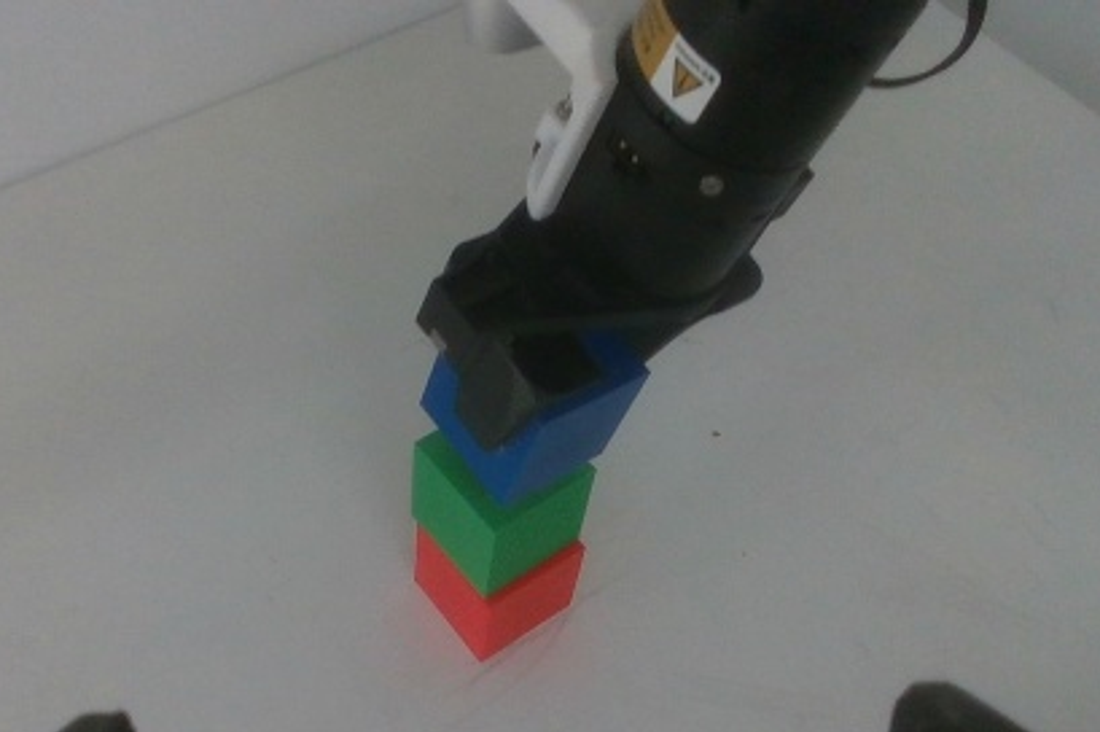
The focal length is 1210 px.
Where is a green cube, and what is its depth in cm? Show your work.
Pixel: (498, 539)
Edge pixels: (412, 504), (578, 537)
Span in pixels = sqrt((578 - 412)**2 + (537 - 504)**2) = 169 px
Actual span ~ 6.8 cm
Distance from the camera = focal length * actual span / span in pixels = 1210 * 6.8 / 169 = 48.7 cm
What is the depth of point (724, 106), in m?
0.289
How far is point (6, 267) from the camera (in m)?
0.647
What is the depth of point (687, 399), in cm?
61.8
